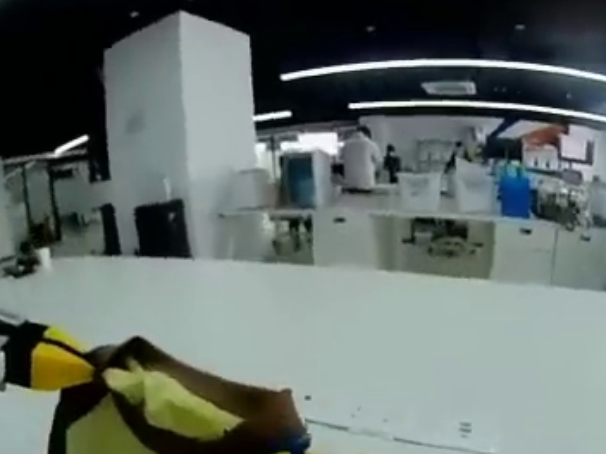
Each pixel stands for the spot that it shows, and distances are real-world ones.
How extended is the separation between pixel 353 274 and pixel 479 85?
6097mm

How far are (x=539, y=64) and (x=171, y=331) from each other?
526.2 centimetres

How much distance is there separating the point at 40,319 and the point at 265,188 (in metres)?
2.070

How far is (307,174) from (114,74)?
2.253 m

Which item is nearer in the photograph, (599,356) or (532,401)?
(532,401)

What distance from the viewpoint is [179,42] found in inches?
103.68

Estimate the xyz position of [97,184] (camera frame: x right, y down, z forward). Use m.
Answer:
(-2.078, -0.515, 3.308)

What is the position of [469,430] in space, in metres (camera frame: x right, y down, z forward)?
(0.187, 0.216, 0.325)

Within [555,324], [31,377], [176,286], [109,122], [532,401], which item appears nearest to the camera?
[31,377]

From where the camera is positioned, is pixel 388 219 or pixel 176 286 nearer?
pixel 176 286

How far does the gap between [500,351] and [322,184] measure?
1.955 meters

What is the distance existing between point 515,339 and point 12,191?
9.087m

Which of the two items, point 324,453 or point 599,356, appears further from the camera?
point 599,356

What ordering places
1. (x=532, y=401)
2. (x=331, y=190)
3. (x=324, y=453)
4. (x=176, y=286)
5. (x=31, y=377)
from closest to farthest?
1. (x=31, y=377)
2. (x=324, y=453)
3. (x=532, y=401)
4. (x=176, y=286)
5. (x=331, y=190)

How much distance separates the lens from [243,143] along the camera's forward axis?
3.400 metres

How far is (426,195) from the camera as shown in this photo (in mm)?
2176

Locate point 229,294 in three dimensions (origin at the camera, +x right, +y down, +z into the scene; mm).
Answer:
(-169, 155, 820)

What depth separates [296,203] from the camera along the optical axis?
98.03 inches

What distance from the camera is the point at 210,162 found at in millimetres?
2998

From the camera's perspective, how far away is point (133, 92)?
9.537 ft

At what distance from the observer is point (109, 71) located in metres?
3.002

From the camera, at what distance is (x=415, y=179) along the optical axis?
85.90 inches

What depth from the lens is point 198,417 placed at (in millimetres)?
141
